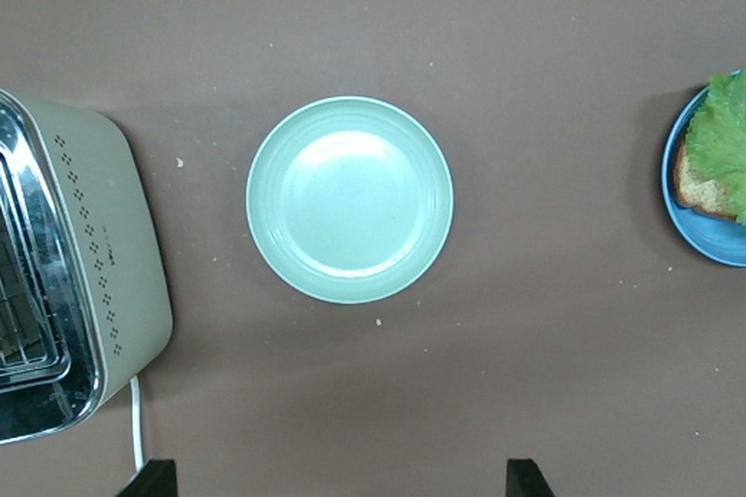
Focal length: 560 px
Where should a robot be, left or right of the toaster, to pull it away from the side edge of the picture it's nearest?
right

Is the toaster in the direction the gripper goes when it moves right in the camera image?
no

